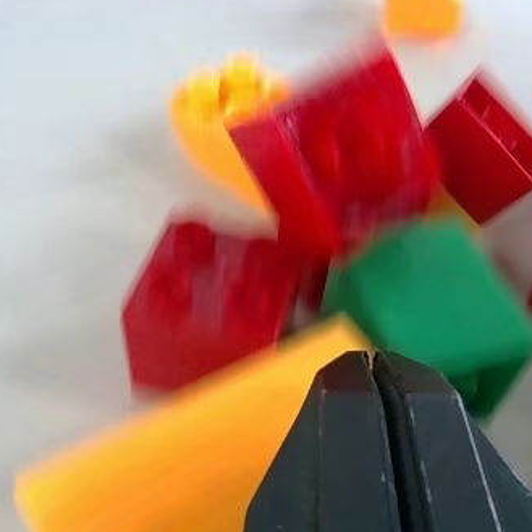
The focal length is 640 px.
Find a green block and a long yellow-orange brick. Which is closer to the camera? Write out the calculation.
Green block: pixel (426, 295), depth ≈ 13.6 cm
Long yellow-orange brick: pixel (130, 489), depth ≈ 10.6 cm
Depths: 10.6 < 13.6
Closer to the camera: long yellow-orange brick
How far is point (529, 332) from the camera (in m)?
0.133
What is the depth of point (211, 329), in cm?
13.0
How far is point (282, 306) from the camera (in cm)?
13.5
